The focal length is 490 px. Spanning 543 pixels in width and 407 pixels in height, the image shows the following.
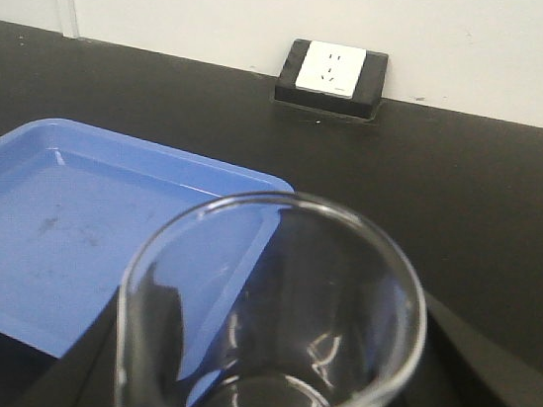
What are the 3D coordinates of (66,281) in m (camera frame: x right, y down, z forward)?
(-0.168, 0.064, 0.405)

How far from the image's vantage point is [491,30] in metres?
0.66

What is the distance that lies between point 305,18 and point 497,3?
0.865 feet

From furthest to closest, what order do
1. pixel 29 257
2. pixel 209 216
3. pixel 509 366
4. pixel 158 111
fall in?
pixel 158 111 → pixel 29 257 → pixel 209 216 → pixel 509 366

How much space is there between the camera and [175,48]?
2.782 feet

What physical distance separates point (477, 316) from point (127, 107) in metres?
0.51

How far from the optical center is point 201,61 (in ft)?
2.75

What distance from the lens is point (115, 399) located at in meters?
0.08

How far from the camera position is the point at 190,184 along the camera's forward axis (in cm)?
52.2

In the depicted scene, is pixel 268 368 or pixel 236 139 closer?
pixel 268 368

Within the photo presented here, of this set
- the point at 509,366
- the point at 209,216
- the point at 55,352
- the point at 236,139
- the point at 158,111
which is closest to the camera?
the point at 509,366

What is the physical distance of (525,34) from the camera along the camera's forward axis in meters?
0.65

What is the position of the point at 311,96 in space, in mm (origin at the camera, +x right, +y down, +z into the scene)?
(57, -156, 707)

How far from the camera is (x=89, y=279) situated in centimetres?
40.9

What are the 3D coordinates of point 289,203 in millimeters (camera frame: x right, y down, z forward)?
(4, 0, 113)

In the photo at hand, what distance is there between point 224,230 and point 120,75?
0.72 meters

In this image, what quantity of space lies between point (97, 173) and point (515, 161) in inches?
19.83

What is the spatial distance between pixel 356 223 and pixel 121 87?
27.24 inches

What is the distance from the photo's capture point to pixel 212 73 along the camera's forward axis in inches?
31.34

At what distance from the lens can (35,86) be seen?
0.71m

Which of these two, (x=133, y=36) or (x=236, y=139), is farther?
(x=133, y=36)

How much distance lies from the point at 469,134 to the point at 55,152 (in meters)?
0.53

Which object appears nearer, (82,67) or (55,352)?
(55,352)
